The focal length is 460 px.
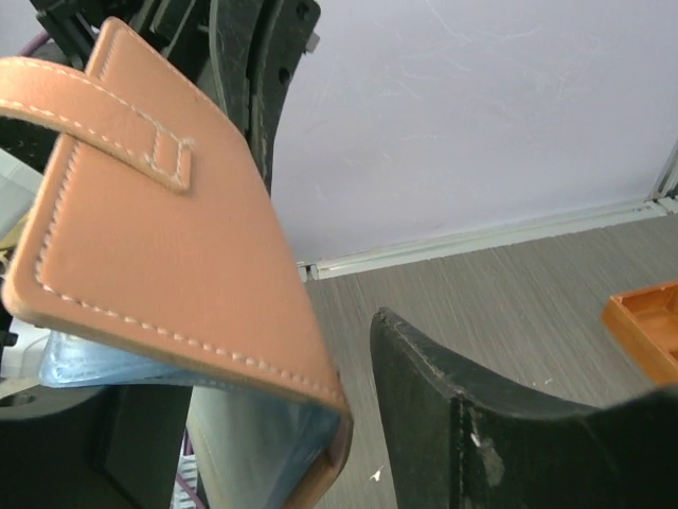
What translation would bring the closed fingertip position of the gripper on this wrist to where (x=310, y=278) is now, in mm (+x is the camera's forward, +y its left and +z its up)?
(632, 31, -21)

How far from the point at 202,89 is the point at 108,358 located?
0.14m

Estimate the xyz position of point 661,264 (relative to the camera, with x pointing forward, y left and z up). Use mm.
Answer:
(715, -468, -15)

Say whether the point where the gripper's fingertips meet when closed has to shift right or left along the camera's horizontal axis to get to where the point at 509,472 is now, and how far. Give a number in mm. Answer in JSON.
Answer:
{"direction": "right", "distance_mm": 40}

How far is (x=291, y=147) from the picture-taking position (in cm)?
69.1

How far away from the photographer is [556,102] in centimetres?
71.7

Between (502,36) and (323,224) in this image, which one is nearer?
(502,36)

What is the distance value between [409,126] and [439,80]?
76mm

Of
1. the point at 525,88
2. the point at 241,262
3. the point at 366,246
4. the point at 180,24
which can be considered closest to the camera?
the point at 241,262

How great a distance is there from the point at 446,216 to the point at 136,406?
79.5 centimetres

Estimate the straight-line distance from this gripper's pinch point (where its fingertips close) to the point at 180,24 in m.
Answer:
0.13

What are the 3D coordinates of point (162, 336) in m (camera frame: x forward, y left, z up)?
(0.075, 0.030, -0.014)

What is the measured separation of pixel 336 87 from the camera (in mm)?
640

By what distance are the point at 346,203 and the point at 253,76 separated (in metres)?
0.60

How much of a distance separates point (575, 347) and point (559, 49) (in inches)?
15.86

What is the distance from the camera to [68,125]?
0.09m

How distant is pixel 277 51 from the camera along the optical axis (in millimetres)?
196

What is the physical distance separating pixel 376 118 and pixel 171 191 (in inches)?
24.46

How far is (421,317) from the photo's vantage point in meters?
0.68

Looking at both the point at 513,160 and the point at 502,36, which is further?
the point at 513,160

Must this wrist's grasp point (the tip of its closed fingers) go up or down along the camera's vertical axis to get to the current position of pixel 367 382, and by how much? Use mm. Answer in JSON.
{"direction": "down", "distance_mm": 149}

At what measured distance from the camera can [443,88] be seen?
67.0 cm

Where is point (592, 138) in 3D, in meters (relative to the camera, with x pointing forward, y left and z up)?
(0.774, -0.402, 0.185)

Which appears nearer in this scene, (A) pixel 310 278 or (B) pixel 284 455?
(B) pixel 284 455

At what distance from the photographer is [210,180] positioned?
0.11 metres

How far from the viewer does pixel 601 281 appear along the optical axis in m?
0.70

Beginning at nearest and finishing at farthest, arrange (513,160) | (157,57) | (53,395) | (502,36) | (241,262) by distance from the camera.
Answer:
(53,395) < (241,262) < (157,57) < (502,36) < (513,160)
